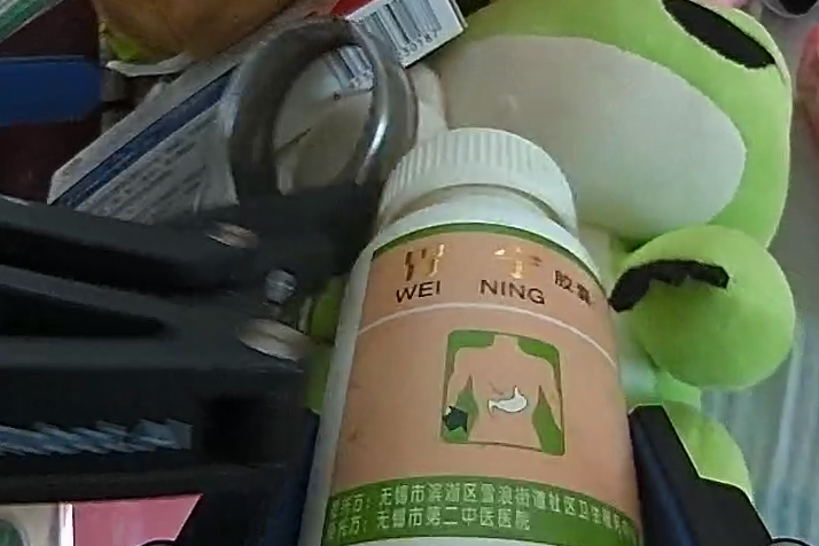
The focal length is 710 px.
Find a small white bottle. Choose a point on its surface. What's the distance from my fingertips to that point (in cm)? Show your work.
Where the fingertips would meet: pixel (480, 434), depth ≈ 12.9 cm
Small white bottle: pixel (472, 523), depth ≈ 8.1 cm
Ahead = object depth - fingertip depth = 8.1 - 12.9 = -4.8 cm
Right of the fingertips ≈ -0.1 cm
Down from the fingertips ≈ -0.2 cm
Total distance = √(ahead² + right² + down²) = √((-4.8)² + (-0.1)² + (-0.2)²) = 4.8 cm
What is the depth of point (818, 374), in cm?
22.6
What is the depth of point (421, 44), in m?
0.189
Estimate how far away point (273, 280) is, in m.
0.102
